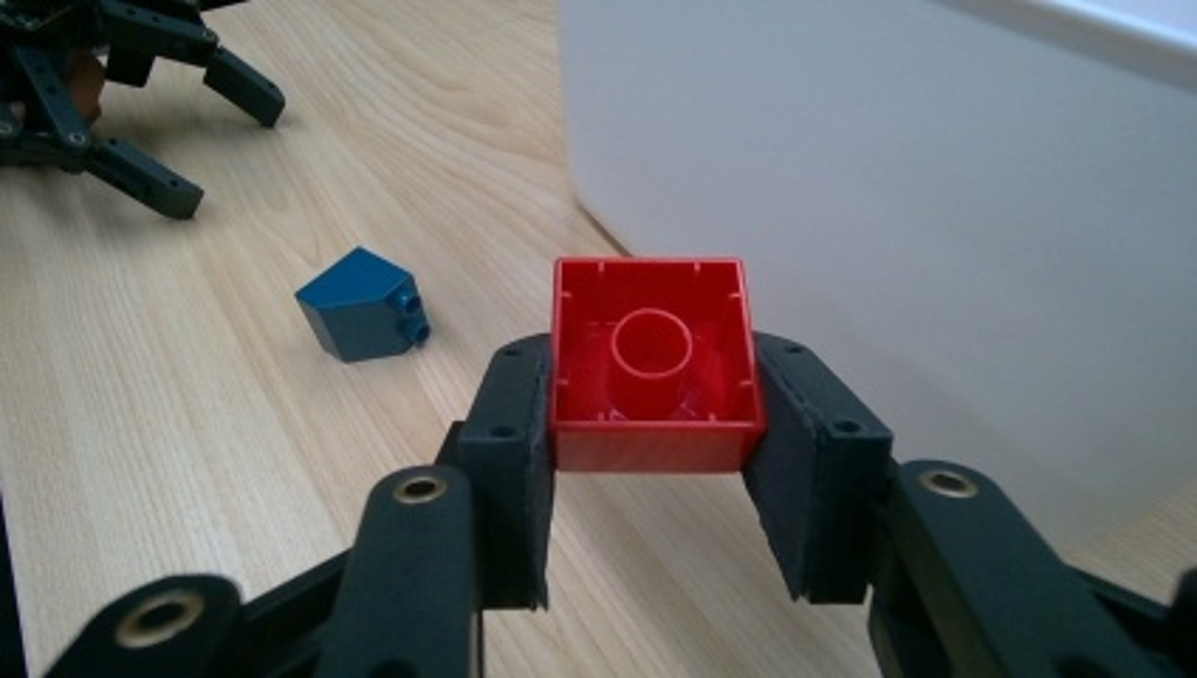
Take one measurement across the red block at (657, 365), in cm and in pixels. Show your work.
Physical size ≈ 3.7 cm
Edge pixels: (657, 261), (657, 470)
Size in the image = 470 - 261 = 209 px
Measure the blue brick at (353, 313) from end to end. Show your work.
Physical size ≈ 4.1 cm
Edge pixels: (315, 333), (413, 283)
Size in the image = √((413 - 315)² + (333 - 283)²) = 110 px
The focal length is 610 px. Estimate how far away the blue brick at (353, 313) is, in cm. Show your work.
Distance from the camera = focal length · physical size / size in the image = 610 · 4.1 / 110 = 22.7 cm
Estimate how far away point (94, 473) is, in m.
0.206
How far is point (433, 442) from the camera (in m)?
0.214
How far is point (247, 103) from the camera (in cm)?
33.4
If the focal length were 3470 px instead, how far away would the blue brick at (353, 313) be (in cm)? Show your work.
Distance from the camera = focal length · physical size / size in the image = 3470 · 4.1 / 110 = 129.3 cm
